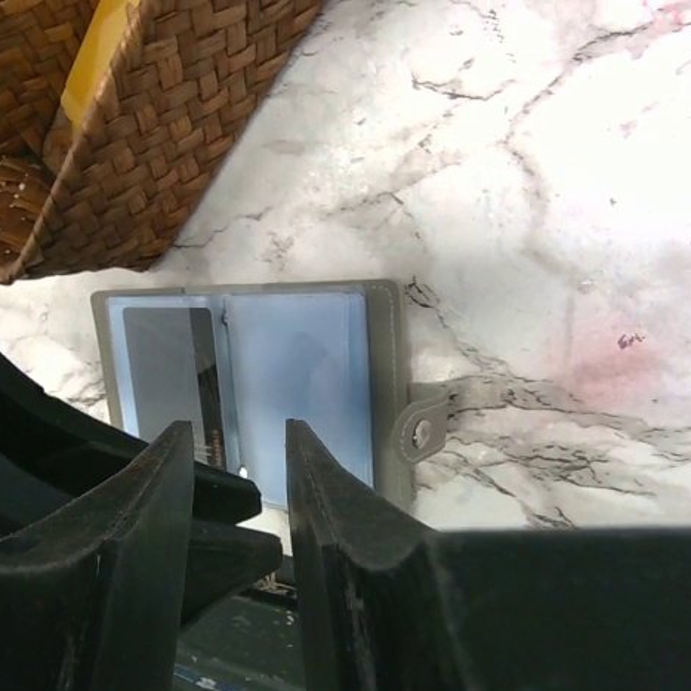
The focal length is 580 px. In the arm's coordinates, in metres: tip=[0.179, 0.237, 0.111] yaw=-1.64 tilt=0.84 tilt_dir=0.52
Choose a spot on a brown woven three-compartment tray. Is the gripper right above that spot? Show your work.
Brown woven three-compartment tray: pixel (51, 135)
Spot straight below the gripper: (363, 370)
Offset right in the picture ≈ -0.166 m
Offset up in the picture ≈ 0.101 m
Picture right, in the arm's axes = (cos(yaw), sin(yaw)) = (cos(-1.64), sin(-1.64)) = (-0.069, -0.998)
Picture up, in the arm's axes = (-sin(yaw), cos(yaw)) = (0.998, -0.069)
Move = offset right × picture right + offset up × picture up = -0.166 × (-0.069, -0.998) + 0.101 × (0.998, -0.069) = (0.112, 0.159) m
Goal = tip + move = (0.179, 0.237) + (0.112, 0.159) = (0.291, 0.396) m
Length of the move = √(0.112² + 0.159²) = 0.194 m
Lined up (within 0.02 m)? 0.194 ≥ 0.02, so no
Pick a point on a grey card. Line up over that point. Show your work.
Grey card: pixel (160, 372)
Spot straight below the gripper: (363, 370)
Offset right in the picture ≈ -0.104 m
Offset up in the picture ≈ -0.013 m
Picture right, in the arm's axes = (cos(yaw), sin(yaw)) = (cos(-1.64), sin(-1.64)) = (-0.069, -0.998)
Picture up, in the arm's axes = (-sin(yaw), cos(yaw)) = (0.998, -0.069)
Move = offset right × picture right + offset up × picture up = -0.104 × (-0.069, -0.998) + (-0.013) × (0.998, -0.069) = (-0.006, 0.105) m
Goal = tip + move = (0.179, 0.237) + (-0.006, 0.105) = (0.173, 0.342) m
Length of the move = √((-0.006)² + 0.105²) = 0.105 m
Lined up before the move (within 0.02 m)? 0.105 ≥ 0.02, so no
